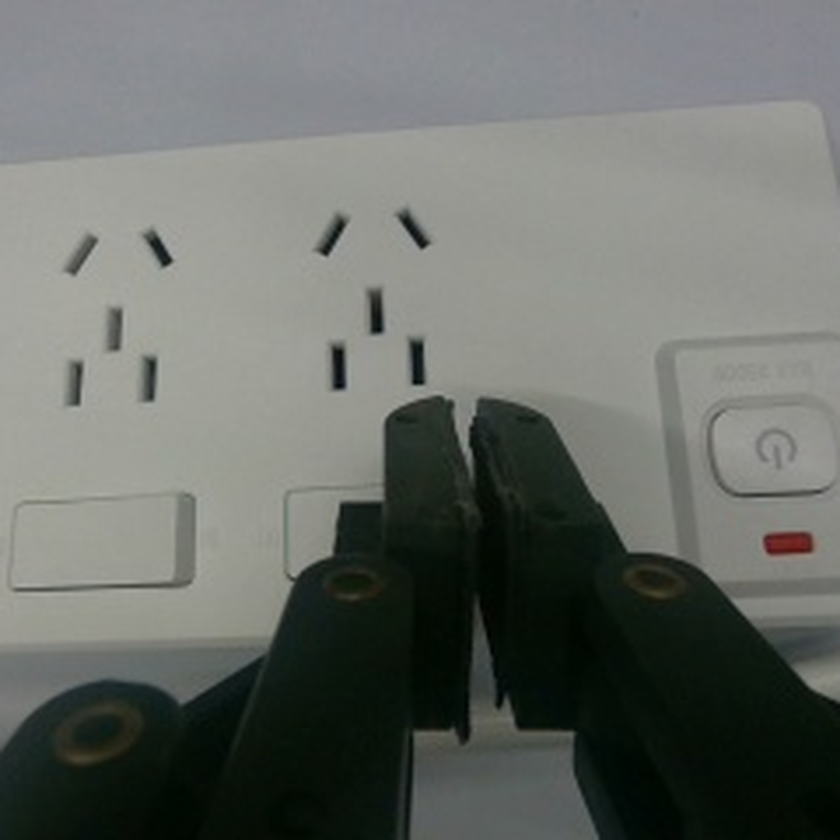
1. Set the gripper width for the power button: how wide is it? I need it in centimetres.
1.7cm
